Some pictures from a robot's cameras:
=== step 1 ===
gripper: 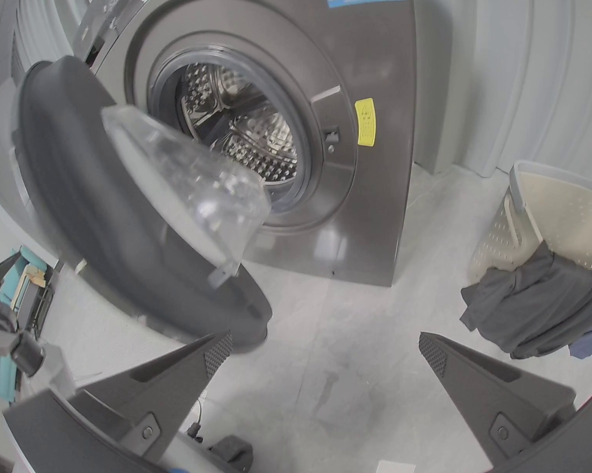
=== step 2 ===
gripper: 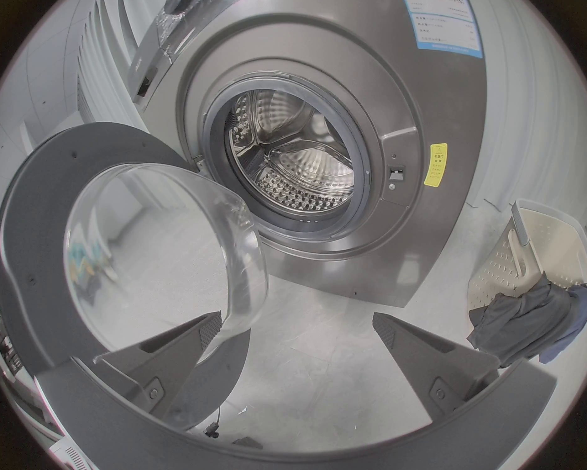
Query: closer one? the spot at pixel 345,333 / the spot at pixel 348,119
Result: The spot at pixel 348,119.
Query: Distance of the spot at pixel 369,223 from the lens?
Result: 25.3 cm.
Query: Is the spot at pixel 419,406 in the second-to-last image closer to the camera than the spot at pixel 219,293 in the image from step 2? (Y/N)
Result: Y.
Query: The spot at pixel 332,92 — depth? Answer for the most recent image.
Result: 13.9 cm.
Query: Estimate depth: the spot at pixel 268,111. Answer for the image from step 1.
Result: 54.4 cm.
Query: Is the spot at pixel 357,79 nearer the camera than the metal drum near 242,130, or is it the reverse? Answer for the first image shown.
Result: The spot at pixel 357,79.
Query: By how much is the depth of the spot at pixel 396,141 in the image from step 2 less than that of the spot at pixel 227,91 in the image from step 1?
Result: 38.4 cm.
